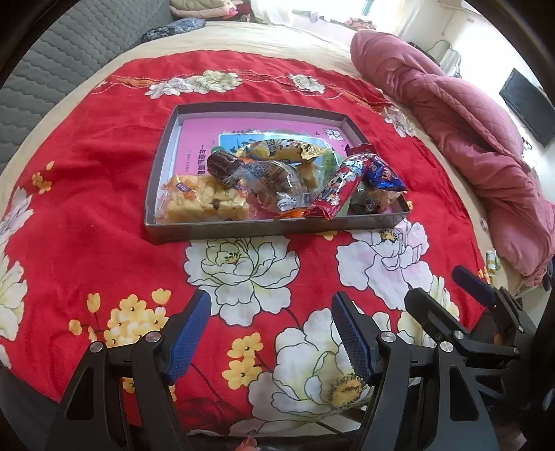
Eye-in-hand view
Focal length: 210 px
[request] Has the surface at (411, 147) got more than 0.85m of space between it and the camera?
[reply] No.
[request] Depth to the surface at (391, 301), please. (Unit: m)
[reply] 0.203m.
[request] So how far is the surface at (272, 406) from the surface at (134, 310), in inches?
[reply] 5.5in.
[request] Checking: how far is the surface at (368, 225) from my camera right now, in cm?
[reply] 24.1cm.
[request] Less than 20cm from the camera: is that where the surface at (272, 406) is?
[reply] Yes.
